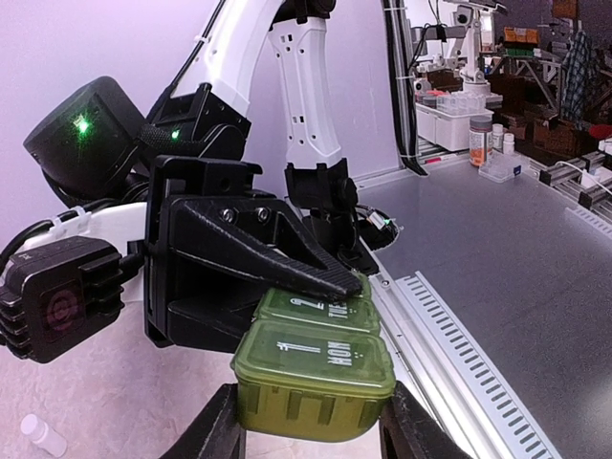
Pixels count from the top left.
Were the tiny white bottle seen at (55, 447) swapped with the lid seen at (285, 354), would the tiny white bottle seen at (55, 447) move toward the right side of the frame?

yes

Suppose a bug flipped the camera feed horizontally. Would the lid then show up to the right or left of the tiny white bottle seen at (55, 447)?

left

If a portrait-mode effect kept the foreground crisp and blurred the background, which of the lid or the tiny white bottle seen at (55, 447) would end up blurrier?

the tiny white bottle

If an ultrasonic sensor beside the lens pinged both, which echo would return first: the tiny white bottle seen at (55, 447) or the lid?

the lid

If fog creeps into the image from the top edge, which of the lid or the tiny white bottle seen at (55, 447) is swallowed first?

the lid

